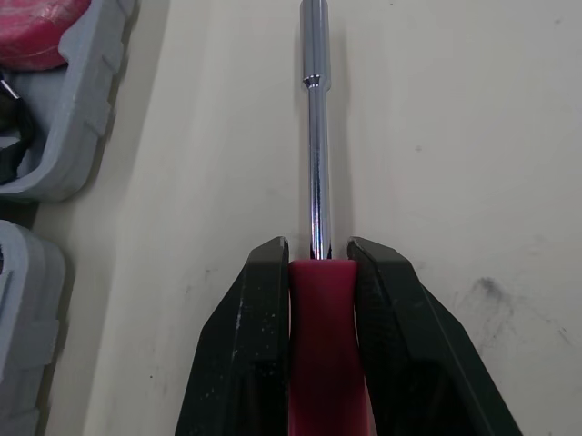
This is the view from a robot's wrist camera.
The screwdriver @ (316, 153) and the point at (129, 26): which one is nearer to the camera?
The screwdriver @ (316, 153)

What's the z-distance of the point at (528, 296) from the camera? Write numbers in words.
Ten centimetres

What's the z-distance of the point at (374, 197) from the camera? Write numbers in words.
Eleven centimetres

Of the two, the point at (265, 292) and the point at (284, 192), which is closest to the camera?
The point at (265, 292)

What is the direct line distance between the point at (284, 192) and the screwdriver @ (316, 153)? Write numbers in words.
Two centimetres

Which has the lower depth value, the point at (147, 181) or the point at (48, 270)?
The point at (48, 270)

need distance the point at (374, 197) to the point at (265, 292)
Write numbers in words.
Six centimetres

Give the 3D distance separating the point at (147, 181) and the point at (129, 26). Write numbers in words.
Seven centimetres

